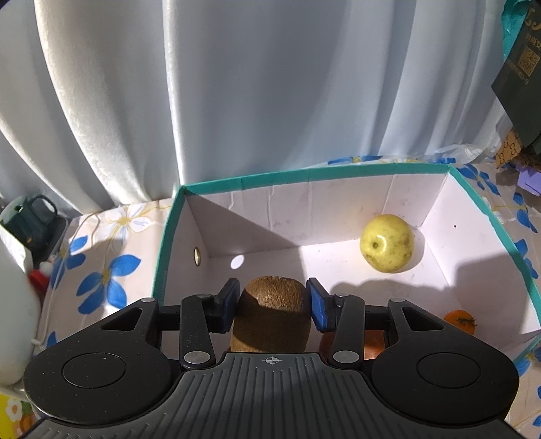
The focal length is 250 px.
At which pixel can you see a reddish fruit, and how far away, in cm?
(372, 344), 15.6 cm

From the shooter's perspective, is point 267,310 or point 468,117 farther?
point 468,117

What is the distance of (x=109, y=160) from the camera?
28.5 centimetres

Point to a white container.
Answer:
[13, 321]

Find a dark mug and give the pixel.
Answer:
(27, 220)

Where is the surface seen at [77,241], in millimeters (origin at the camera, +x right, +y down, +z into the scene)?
(-308, 30, 317)

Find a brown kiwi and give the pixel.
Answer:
[272, 312]

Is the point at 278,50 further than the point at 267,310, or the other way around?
the point at 278,50

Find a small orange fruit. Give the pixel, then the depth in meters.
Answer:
(460, 321), 0.177 meters

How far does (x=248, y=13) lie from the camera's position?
0.673 ft

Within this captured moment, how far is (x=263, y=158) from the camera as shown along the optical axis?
0.37 meters

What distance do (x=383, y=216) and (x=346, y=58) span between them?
22.2 centimetres

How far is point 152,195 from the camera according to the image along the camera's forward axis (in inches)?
14.18

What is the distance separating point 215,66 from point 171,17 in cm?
8.1

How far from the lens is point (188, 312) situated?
0.09 m

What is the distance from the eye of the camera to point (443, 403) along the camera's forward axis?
3.6 cm

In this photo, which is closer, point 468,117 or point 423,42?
point 423,42

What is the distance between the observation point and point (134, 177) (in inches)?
12.44

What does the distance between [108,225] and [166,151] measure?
0.15m

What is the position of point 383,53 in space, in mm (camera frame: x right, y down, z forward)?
(161, -241, 275)

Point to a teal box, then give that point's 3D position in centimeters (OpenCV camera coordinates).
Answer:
(304,174), at (3.0, -4.3, 22.1)

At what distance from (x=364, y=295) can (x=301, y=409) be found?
0.23m

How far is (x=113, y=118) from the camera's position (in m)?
0.24
